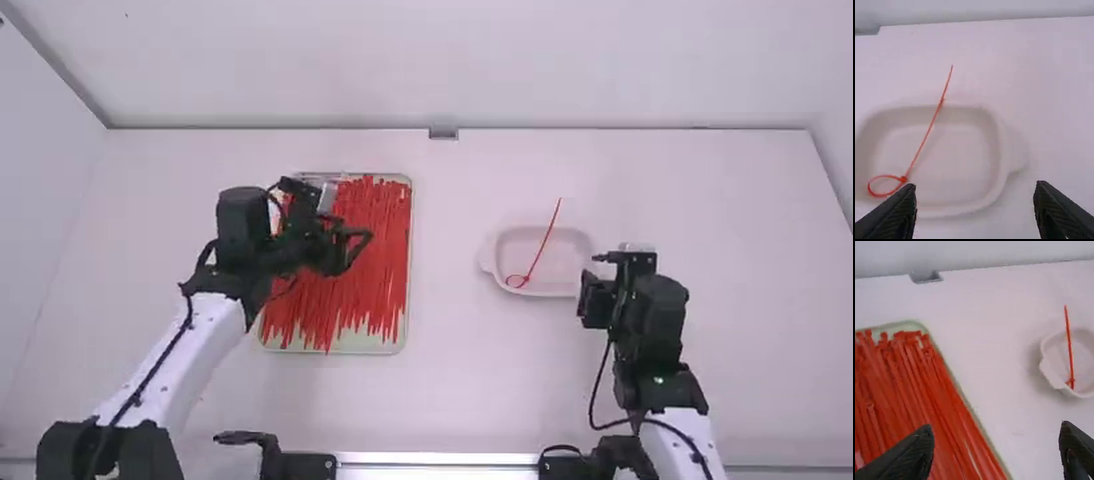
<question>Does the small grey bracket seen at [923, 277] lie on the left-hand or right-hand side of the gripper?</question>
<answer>left</answer>
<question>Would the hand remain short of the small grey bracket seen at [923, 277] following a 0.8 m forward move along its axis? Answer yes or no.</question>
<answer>no</answer>
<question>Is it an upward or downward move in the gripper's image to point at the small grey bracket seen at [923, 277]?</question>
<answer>up</answer>
